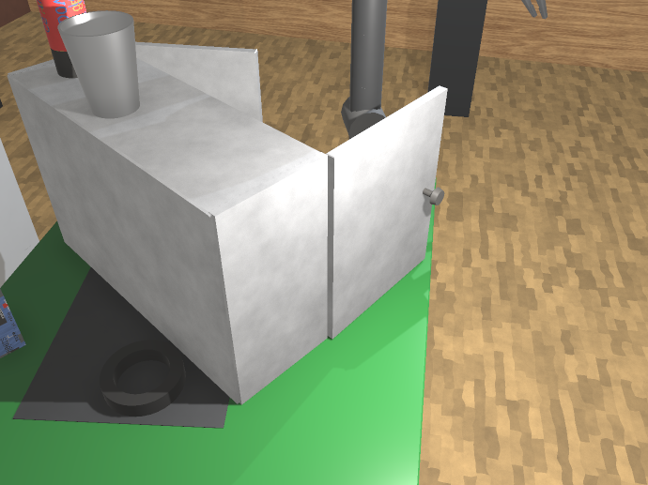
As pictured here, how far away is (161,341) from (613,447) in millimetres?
1493

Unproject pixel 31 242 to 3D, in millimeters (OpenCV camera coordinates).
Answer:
(-750, 0, 1553)

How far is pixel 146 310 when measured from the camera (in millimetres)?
920

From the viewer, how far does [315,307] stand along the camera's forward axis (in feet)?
2.76

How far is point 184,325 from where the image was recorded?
82.4cm

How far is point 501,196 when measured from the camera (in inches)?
108.93

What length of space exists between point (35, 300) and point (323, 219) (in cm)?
52.0

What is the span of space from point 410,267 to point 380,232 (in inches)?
6.40

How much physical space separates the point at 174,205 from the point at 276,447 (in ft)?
1.09

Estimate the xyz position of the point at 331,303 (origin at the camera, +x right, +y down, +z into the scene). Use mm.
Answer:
(10, 86, 858)

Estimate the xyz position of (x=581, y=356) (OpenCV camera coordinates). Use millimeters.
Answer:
(863, 380, 2060)

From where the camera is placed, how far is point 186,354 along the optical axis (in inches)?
34.50

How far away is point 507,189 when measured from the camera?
9.208 feet

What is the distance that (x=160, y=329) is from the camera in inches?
35.94

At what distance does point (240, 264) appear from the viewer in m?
0.68

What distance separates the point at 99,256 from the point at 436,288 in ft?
5.12

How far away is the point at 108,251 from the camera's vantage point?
0.92m

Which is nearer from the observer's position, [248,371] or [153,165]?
[153,165]

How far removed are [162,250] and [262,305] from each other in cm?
14.1
